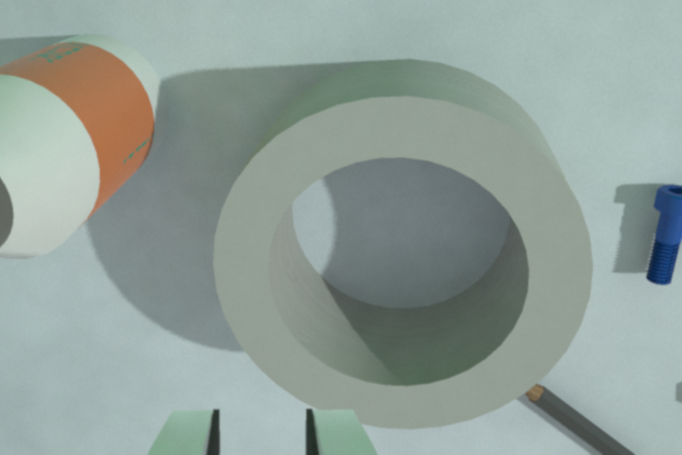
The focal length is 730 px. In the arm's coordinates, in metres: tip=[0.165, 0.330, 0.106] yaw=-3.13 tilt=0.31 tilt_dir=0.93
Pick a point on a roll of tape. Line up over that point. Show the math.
Roll of tape: at (415, 345)
Where the gripper would land: (338, 170)
Gap right in the picture ≈ 0.030 m
Gap up in the picture ≈ -0.052 m
Picture right, in the arm's axes = (cos(yaw), sin(yaw)) = (cos(-3.13), sin(-3.13)) = (-1.000, -0.012)
Picture up, in the arm's axes = (-sin(yaw), cos(yaw)) = (0.012, -1.000)
Move = gap right * picture right + gap up * picture up = 0.030 * (-1.000, -0.012) + (-0.052) * (0.012, -1.000) = (-0.031, 0.052) m
Target = tip + move = (0.165, 0.330) + (-0.031, 0.052) = (0.134, 0.382) m
Distance to move = sqrt((-0.031)^2 + 0.052^2) = 0.061 m
Lined up before the move (within 0.02 m)? 0.061 >= 0.02, so no
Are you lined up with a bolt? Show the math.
Bolt: at (666, 234)
Where the gripper would land: (338, 170)
Gap right in the picture ≈ 0.107 m
Gap up in the picture ≈ -0.011 m
Picture right, in the arm's axes = (cos(yaw), sin(yaw)) = (cos(-3.13), sin(-3.13)) = (-1.000, -0.012)
Picture up, in the arm's axes = (-sin(yaw), cos(yaw)) = (0.012, -1.000)
Move = gap right * picture right + gap up * picture up = 0.107 * (-1.000, -0.012) + (-0.011) * (0.012, -1.000) = (-0.107, 0.010) m
Target = tip + move = (0.165, 0.330) + (-0.107, 0.010) = (0.058, 0.340) m
Distance to move = sqrt((-0.107)^2 + 0.010^2) = 0.107 m
Lined up (within 0.02 m)? 0.107 >= 0.02, so no
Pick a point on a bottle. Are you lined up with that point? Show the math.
Bottle: at (19, 156)
Where the gripper would land: (338, 170)
Gap right in the picture ≈ -0.072 m
Gap up in the picture ≈ 0.029 m
Picture right, in the arm's axes = (cos(yaw), sin(yaw)) = (cos(-3.13), sin(-3.13)) = (-1.000, -0.012)
Picture up, in the arm's axes = (-sin(yaw), cos(yaw)) = (0.012, -1.000)
Move = gap right * picture right + gap up * picture up = -0.072 * (-1.000, -0.012) + 0.029 * (0.012, -1.000) = (0.072, -0.028) m
Target = tip + move = (0.165, 0.330) + (0.072, -0.028) = (0.237, 0.302) m
Distance to move = sqrt(0.072^2 + (-0.028)^2) = 0.077 m
Lined up (within 0.02 m)? 0.077 >= 0.02, so no
